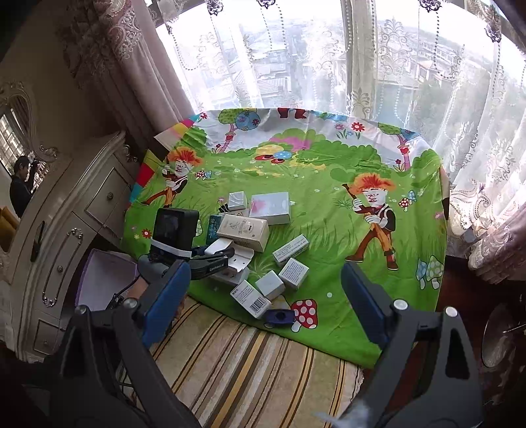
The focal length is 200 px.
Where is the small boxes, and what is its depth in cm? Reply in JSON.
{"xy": [293, 273], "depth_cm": 34.3}
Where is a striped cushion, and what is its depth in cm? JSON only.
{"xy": [247, 362], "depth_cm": 24.3}
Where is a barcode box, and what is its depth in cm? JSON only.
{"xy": [250, 298], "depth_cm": 32.9}
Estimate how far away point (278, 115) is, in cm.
67.1
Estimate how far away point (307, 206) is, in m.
0.47
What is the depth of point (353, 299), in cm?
8.9
